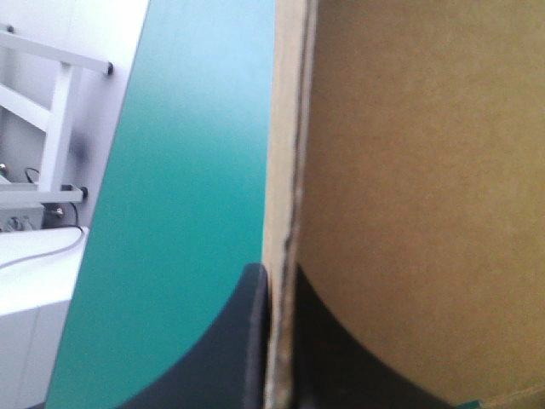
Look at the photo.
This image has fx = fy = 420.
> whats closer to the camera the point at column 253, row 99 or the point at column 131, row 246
point at column 253, row 99
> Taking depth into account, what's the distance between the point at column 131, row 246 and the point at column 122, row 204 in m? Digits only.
0.049
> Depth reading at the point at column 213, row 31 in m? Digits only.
0.391
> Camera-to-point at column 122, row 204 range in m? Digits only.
0.468
